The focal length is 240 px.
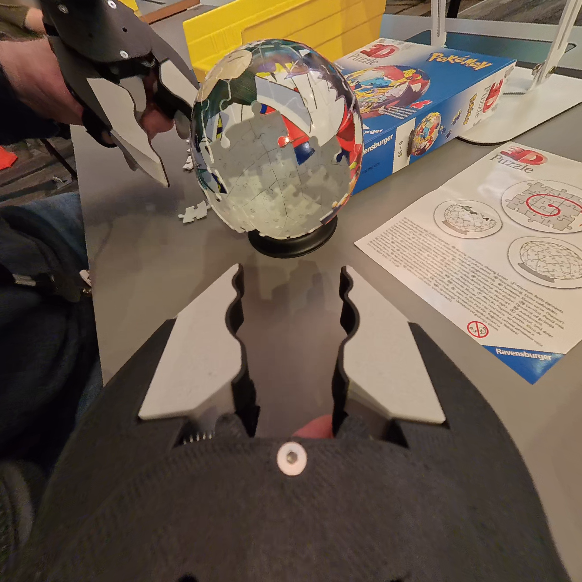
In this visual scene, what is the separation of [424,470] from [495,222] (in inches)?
9.10

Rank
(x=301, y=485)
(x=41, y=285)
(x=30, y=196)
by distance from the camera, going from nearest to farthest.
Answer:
(x=301, y=485) < (x=41, y=285) < (x=30, y=196)

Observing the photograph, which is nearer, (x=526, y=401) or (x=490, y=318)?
(x=526, y=401)

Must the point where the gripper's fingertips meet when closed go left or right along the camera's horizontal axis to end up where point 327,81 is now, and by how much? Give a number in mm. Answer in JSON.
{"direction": "right", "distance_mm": 20}

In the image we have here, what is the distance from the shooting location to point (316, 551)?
0.127ft

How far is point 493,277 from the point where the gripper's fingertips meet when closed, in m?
0.150

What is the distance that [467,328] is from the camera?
0.532ft

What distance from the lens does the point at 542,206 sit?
20.3 cm

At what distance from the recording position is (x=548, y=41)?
0.358 metres

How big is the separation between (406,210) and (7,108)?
0.406 metres

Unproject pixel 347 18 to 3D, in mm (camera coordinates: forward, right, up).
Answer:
(378, 87, 422)

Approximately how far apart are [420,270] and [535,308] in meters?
0.072

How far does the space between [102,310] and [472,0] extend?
4.373 meters

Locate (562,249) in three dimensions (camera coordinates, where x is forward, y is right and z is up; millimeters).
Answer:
(180, 200, 30)

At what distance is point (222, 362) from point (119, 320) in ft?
0.652

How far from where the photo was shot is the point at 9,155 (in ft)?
7.273

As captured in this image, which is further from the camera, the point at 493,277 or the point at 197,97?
the point at 493,277

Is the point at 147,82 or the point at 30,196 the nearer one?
the point at 147,82

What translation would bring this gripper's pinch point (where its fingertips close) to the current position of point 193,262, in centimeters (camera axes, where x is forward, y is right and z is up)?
(9.2, -9.8, 1.4)

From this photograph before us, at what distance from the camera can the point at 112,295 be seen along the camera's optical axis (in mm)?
241

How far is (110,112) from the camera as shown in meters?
0.207

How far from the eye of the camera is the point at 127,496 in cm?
4.4

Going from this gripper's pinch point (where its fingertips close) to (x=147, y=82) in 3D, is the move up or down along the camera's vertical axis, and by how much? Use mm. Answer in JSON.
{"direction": "up", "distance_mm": 196}

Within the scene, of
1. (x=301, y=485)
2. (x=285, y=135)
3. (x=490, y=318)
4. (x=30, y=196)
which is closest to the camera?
(x=301, y=485)

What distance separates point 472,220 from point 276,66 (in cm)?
19.0

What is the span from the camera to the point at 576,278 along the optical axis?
0.545 feet

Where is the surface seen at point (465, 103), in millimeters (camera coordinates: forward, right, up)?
(239, 171, 184)
